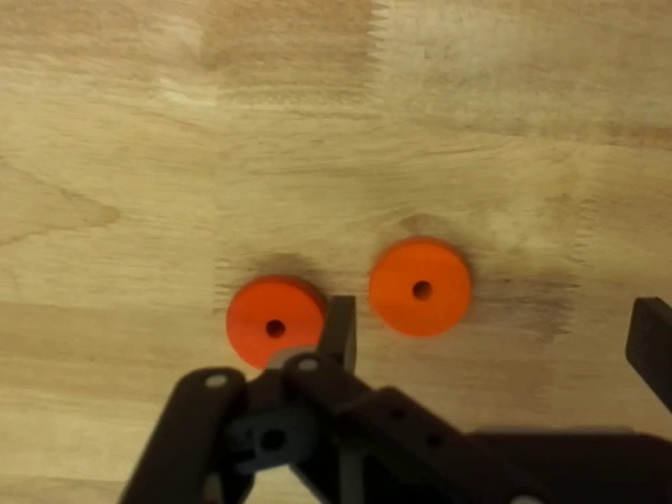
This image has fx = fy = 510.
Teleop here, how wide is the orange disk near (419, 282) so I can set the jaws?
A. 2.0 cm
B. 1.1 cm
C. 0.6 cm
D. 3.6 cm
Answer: D
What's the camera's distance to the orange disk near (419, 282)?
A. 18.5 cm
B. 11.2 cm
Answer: A
